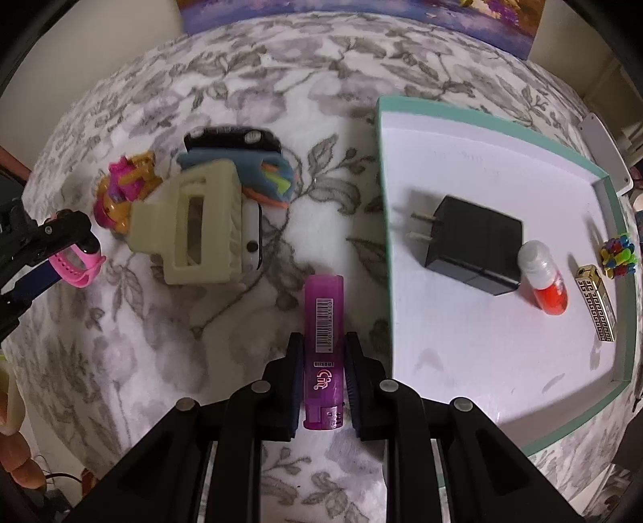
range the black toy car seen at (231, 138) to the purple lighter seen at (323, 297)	11 cm
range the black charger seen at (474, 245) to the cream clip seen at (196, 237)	13 cm
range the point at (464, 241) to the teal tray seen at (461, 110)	10 cm
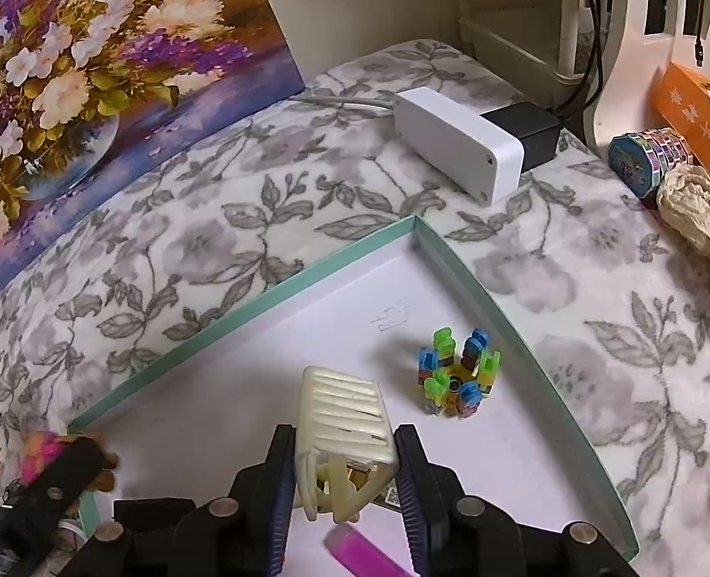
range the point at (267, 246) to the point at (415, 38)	39 cm
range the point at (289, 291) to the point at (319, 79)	30 cm
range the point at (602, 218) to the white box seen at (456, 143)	12 cm
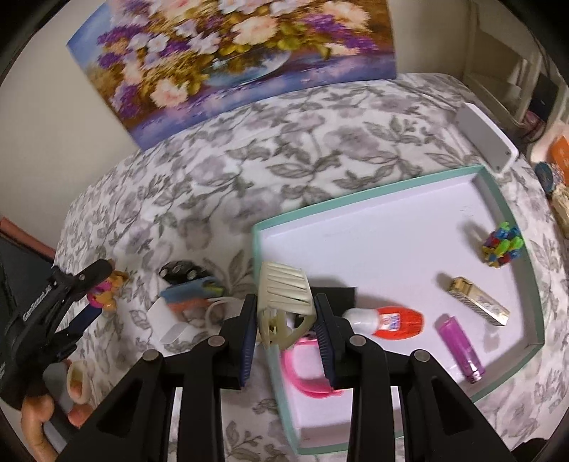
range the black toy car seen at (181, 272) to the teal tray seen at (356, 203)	20 cm
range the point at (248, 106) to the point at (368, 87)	23 cm
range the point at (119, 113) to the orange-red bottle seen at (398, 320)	60 cm
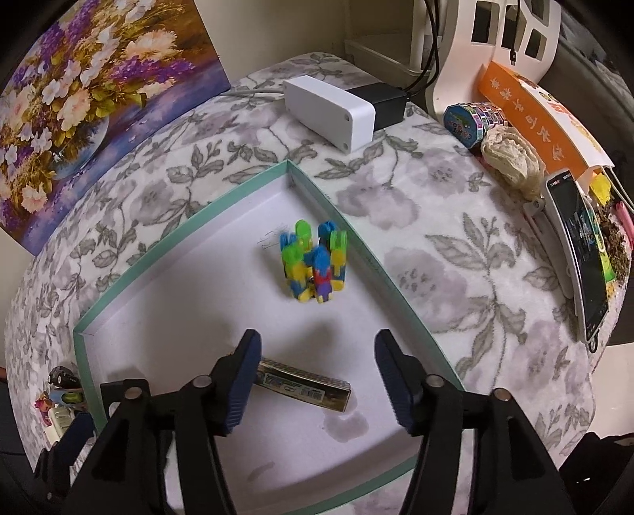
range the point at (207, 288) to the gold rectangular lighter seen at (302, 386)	11 cm
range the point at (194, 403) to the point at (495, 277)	21 cm
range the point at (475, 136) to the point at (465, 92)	11 cm
